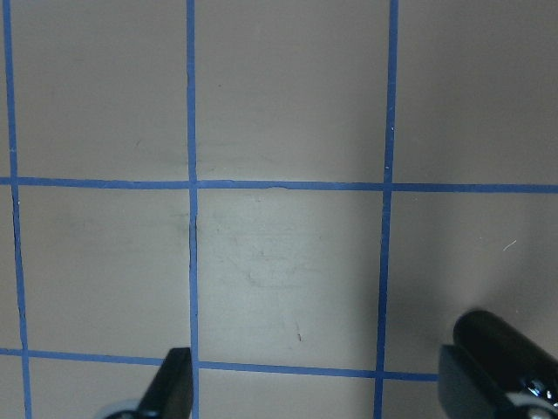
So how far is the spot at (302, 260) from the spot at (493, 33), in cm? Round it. Estimated: 35 centimeters.
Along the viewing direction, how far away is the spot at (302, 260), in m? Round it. It's about 0.51 meters away.
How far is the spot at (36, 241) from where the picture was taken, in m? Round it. Close to 0.54 meters.
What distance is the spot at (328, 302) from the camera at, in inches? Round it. Around 20 inches.
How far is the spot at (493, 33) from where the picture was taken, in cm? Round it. I'd estimate 46 centimeters.
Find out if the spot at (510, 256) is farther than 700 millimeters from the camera Nope.
